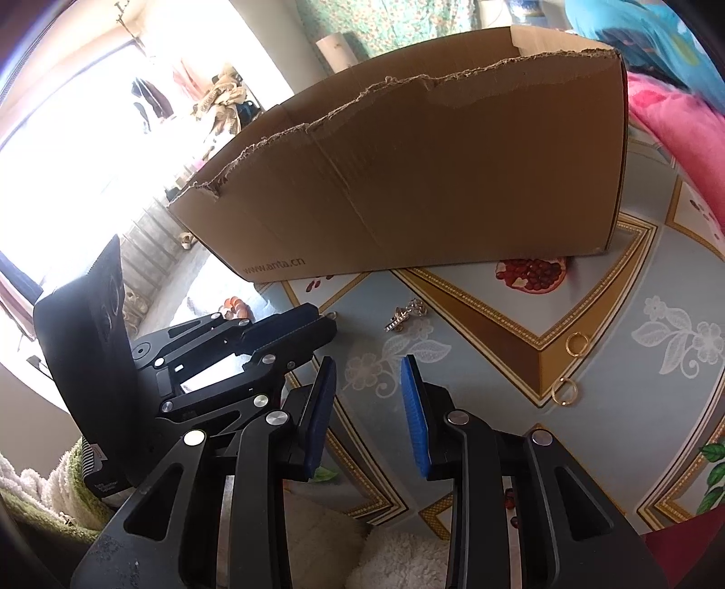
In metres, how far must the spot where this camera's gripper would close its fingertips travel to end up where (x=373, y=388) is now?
0.01

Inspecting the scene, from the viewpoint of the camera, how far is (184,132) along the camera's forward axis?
1.65 metres

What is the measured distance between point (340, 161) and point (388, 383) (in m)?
0.11

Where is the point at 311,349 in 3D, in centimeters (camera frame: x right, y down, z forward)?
(-3.2, 2.8, 14.9)

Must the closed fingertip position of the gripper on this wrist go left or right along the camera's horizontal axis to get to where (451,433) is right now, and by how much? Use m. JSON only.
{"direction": "right", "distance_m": 0.023}

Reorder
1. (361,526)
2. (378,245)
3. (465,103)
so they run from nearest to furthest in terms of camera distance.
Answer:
1. (465,103)
2. (361,526)
3. (378,245)

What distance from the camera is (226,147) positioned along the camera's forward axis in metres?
0.22

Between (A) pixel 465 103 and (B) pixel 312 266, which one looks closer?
(A) pixel 465 103

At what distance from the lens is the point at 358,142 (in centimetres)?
10.4

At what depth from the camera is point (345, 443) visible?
0.421 feet

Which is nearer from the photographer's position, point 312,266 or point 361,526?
point 361,526

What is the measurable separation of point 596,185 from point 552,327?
71 mm

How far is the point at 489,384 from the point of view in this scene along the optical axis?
0.379ft

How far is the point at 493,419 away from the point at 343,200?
127 mm

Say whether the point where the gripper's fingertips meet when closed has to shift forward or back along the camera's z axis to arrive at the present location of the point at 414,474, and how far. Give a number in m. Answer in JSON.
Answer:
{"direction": "back", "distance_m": 0.023}

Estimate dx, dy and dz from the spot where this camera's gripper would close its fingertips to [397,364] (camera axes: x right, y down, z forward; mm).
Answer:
(13, -2, 13)

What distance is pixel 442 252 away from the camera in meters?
0.15

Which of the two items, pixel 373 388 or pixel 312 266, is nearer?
pixel 373 388

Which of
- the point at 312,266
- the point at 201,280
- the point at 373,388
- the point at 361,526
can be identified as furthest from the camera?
the point at 201,280

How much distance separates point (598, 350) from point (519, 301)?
1.97 inches

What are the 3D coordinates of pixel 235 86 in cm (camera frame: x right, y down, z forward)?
(-99.1, -156.1, 142.0)

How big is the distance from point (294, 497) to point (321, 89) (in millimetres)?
380

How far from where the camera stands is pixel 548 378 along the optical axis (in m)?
0.10

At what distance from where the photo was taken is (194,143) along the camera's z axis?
5.331 ft

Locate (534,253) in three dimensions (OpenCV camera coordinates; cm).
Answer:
(9.1, -2.5, 13.3)

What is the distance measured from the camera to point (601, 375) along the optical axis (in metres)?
0.09

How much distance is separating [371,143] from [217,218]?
5.04 inches
